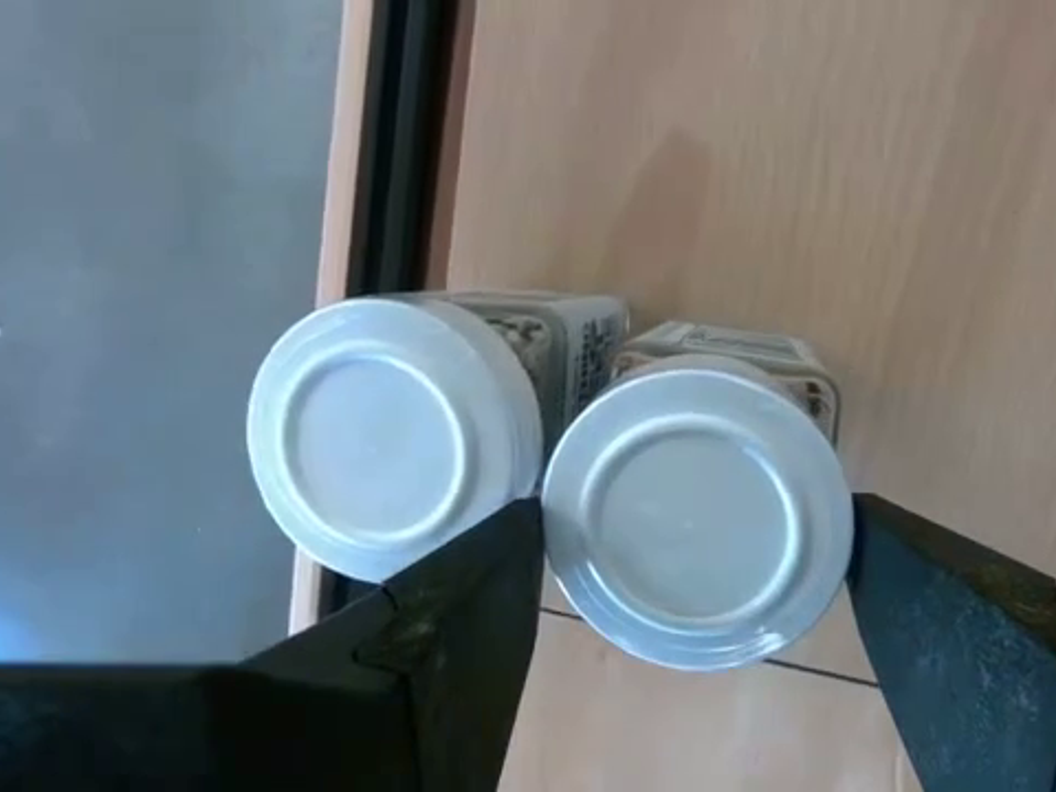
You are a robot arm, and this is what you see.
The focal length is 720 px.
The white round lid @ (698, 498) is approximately 45 mm in width.
